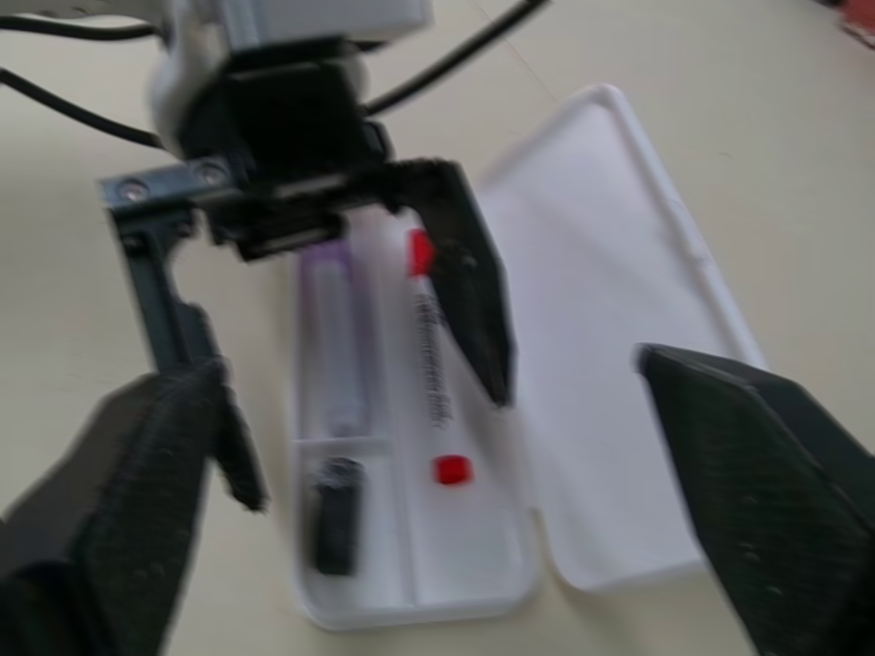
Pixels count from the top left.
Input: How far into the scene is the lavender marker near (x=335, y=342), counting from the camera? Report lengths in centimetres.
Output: Approximately 25.5 cm
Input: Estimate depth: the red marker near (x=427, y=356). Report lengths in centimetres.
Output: Approximately 26.7 cm
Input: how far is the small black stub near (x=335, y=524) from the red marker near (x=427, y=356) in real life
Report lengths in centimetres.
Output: Approximately 8.5 cm
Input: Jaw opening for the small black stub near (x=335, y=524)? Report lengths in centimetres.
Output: Approximately 1.5 cm
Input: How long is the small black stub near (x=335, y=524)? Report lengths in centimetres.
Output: Approximately 4.1 cm
